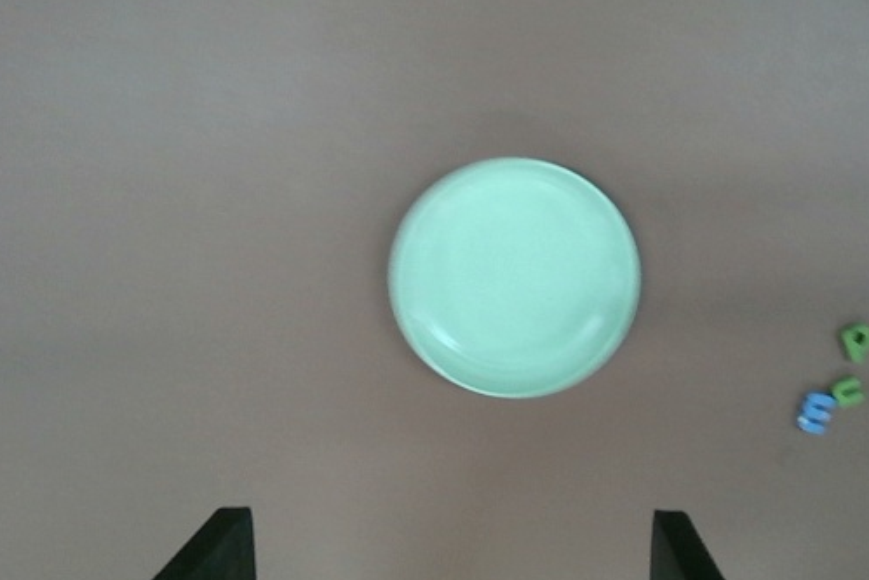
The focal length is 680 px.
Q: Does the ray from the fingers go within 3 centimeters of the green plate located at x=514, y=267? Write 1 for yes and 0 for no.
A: 0
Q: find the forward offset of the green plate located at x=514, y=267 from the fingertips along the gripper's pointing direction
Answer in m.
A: 0.413 meters.
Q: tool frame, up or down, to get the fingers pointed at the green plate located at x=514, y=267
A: Up.
